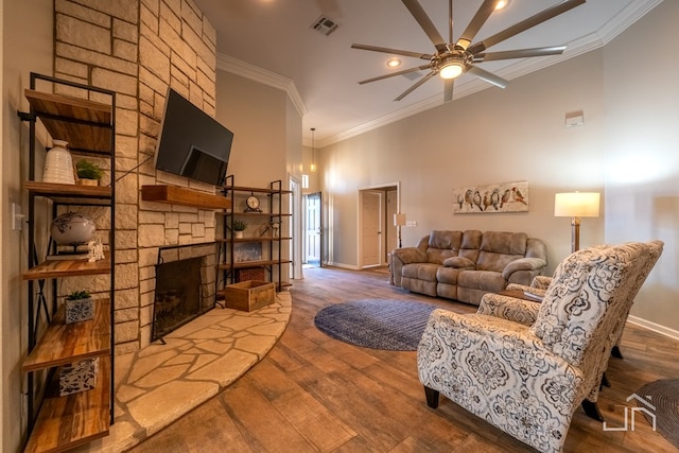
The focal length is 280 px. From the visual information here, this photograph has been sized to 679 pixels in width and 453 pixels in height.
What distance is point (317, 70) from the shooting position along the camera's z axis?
4398 millimetres

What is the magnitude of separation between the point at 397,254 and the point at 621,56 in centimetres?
368

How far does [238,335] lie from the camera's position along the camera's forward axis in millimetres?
2689

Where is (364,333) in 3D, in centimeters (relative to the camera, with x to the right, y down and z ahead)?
(26, 111, 295)

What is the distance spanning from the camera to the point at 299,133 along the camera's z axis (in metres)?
5.65

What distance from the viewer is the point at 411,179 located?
5961mm

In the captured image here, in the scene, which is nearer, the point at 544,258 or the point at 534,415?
the point at 534,415

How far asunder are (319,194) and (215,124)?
15.4ft

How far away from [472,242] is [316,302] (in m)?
2.68

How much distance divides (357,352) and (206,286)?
194 centimetres

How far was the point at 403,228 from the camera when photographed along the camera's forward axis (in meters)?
6.15

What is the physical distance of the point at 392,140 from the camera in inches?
250

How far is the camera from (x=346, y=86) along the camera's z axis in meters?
4.92

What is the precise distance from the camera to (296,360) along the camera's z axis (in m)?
2.38

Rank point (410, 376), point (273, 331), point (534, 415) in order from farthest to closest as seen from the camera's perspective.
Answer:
point (273, 331), point (410, 376), point (534, 415)

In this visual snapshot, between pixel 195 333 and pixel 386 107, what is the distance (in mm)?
5252

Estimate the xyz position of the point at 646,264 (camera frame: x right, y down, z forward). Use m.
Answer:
(1.78, 0.22, 1.65)

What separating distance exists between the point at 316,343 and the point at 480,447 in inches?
61.7

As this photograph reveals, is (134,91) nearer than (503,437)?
No

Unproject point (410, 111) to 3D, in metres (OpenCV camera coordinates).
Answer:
(1.46, -2.37, 5.88)

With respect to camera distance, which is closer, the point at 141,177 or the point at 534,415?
the point at 534,415

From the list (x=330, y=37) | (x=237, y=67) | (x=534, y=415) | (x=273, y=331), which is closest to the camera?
(x=534, y=415)

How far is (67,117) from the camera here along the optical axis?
1.58m
